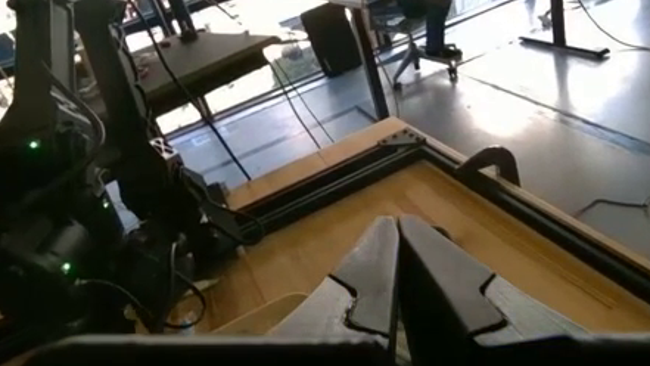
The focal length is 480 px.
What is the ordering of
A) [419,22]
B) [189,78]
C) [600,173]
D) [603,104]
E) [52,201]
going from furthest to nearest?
1. [419,22]
2. [603,104]
3. [600,173]
4. [189,78]
5. [52,201]

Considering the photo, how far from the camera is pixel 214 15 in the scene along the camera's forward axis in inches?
134.56

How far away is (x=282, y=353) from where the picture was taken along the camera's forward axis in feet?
0.12

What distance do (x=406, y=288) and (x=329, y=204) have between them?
620 mm

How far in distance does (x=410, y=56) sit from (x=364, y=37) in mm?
771

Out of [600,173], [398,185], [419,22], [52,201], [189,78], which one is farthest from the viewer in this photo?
[419,22]

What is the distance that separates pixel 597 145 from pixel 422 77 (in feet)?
4.87

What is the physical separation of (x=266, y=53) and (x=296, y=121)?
203.4 cm

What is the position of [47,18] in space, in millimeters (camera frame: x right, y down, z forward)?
(-267, -159, 465)

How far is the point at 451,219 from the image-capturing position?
1.963 ft

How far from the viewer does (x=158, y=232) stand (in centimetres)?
59.0

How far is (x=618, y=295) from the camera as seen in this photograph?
1.414 feet

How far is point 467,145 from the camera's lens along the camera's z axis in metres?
2.34

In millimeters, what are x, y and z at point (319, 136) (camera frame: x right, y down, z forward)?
(-29, -282, 2864)

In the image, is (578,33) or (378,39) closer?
(578,33)

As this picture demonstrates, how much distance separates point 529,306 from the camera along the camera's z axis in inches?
2.54

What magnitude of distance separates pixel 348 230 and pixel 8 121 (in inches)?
15.52

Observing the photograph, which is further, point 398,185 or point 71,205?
point 398,185

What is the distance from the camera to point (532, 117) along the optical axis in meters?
2.39

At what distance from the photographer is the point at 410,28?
3339 mm

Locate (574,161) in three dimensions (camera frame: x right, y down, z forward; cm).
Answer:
(107.0, -9.0, 196.9)

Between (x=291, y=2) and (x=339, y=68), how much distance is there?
1.994ft

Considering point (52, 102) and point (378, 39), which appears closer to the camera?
point (52, 102)
